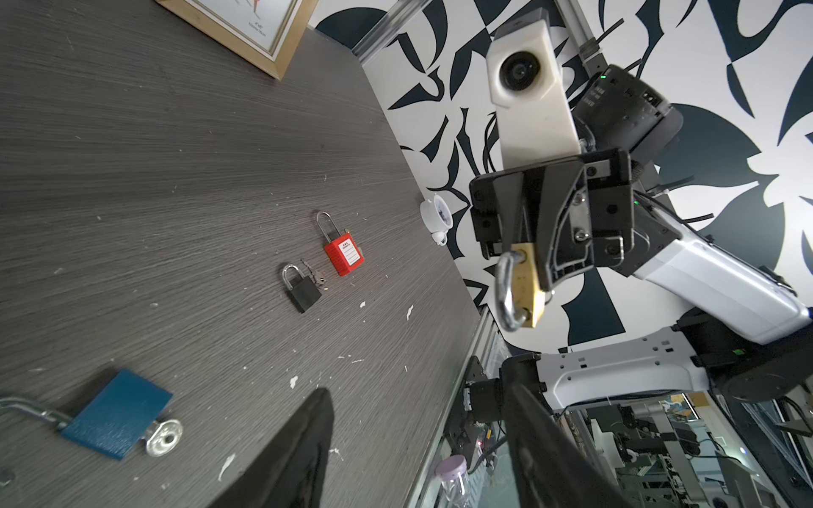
Between the silver key seen at (x=164, y=435) and the small brass padlock seen at (x=525, y=281), which has the larger pixel column number, counting from the image's left edge: the silver key seen at (x=164, y=435) or the small brass padlock seen at (x=525, y=281)? the small brass padlock
Someone named the side of the black padlock seen at (x=303, y=292) that the silver key seen at (x=164, y=435) is on and got it wrong. Which side did they name, left or right? right
Which direction, right or left, is a sideways-moving arm going if it passes over the blue padlock seen at (x=116, y=413) before the red padlock seen at (x=345, y=256)? right
Which way does the small brass padlock seen at (x=525, y=281) slide in the picture if it's pulled toward the red padlock seen at (x=345, y=256), right or left? left
If the blue padlock seen at (x=116, y=413) were pushed to the right in the image, would it end up nearer the photo's centre? yes
Suppose you skip the blue padlock seen at (x=116, y=413) except when it is nearer the camera than the black padlock seen at (x=303, y=292). Do you skip the blue padlock seen at (x=116, y=413)? no
